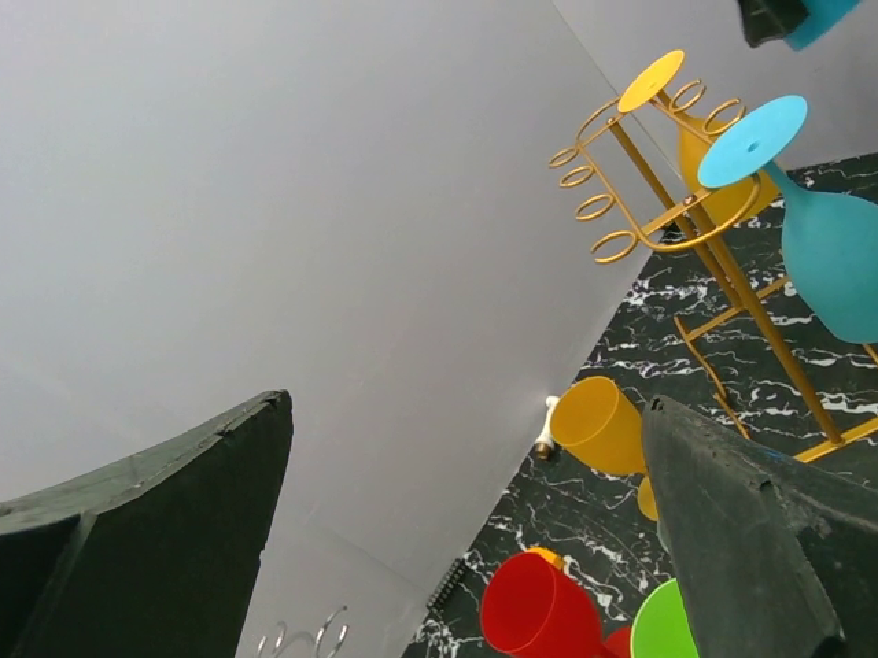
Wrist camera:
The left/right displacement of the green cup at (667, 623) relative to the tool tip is fourteen centimetres to the right.
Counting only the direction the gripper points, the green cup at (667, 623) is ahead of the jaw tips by three centimetres.
